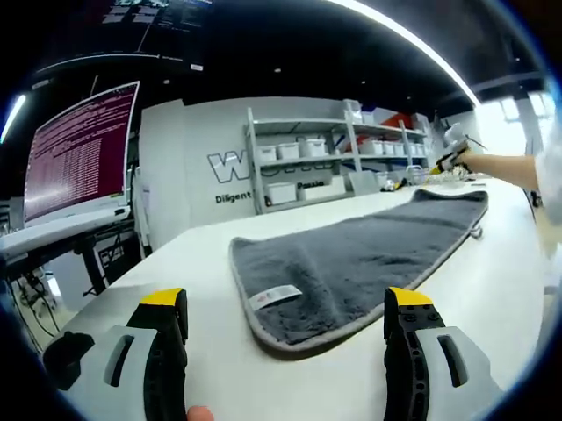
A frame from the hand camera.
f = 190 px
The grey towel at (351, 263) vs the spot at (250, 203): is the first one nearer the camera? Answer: yes
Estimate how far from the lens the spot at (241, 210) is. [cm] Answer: Somewhere near 277.5 cm.
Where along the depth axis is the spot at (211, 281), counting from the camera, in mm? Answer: Somewhere near 245 mm.
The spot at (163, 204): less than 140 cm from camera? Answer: no
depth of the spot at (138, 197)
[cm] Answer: It's roughly 185.8 cm from the lens.
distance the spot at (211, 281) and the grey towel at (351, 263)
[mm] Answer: That's roughly 201 mm.
